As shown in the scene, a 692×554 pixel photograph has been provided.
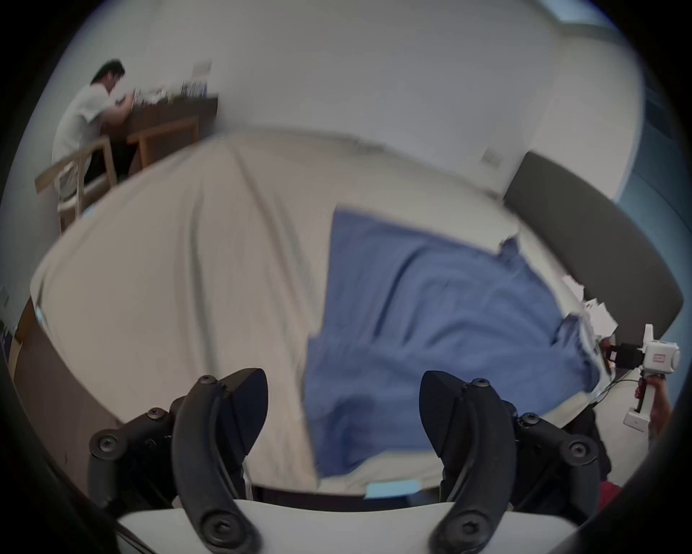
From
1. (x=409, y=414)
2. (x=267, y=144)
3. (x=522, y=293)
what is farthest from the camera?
(x=267, y=144)

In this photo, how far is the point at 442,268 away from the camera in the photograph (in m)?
0.34

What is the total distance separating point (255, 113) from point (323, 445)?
1.63 metres

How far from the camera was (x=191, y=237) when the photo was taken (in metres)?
0.27

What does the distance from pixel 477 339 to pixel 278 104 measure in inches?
60.72

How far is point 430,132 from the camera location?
41.51 inches

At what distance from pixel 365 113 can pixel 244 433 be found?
1.46m

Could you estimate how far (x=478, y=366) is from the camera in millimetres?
236

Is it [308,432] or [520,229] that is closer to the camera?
[308,432]

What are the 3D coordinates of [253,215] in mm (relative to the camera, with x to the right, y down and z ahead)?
(-167, -112, 335)

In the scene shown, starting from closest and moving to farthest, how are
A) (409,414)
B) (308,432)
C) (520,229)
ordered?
(308,432) < (409,414) < (520,229)

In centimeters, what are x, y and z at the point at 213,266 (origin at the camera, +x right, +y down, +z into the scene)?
(-18.1, -1.6, 24.2)

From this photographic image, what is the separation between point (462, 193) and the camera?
0.86 meters

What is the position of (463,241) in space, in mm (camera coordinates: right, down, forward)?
(295, -92, 461)

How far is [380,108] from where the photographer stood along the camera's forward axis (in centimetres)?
98.1

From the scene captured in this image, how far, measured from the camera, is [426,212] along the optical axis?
1.727 ft

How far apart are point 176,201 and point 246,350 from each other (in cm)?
38.4

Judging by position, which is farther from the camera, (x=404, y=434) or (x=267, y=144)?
(x=267, y=144)

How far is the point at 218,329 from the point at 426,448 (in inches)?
10.07

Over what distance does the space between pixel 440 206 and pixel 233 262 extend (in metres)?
0.62

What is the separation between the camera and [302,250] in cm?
30.2

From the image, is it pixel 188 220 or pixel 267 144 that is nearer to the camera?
pixel 188 220

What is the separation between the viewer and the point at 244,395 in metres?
0.07
